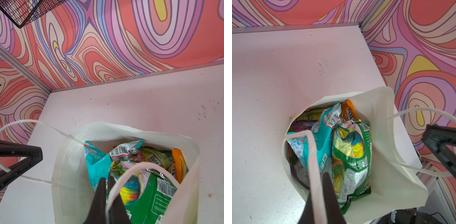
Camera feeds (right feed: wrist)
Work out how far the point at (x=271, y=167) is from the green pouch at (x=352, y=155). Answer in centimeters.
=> 25.6cm
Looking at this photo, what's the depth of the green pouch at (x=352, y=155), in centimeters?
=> 20.4cm
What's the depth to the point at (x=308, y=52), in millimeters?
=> 472mm
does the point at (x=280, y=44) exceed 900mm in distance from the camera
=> no
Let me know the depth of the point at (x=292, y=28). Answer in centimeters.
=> 46.6cm
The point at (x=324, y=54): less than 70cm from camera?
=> yes
